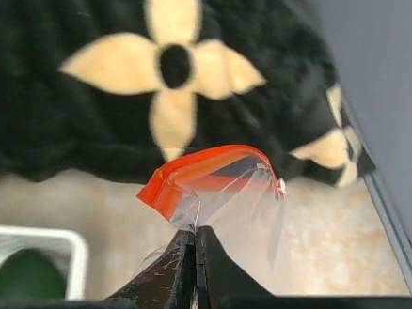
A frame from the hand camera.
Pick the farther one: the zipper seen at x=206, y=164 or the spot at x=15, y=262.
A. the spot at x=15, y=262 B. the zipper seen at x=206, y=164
A.
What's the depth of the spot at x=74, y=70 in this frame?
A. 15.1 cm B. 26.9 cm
B.
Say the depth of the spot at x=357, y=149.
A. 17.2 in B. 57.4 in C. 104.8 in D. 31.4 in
A.
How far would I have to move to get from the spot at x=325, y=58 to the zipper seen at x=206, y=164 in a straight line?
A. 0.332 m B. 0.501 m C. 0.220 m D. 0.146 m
C.
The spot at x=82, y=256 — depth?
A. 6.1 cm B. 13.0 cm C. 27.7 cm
C.
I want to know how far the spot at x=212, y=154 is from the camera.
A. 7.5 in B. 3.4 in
A.
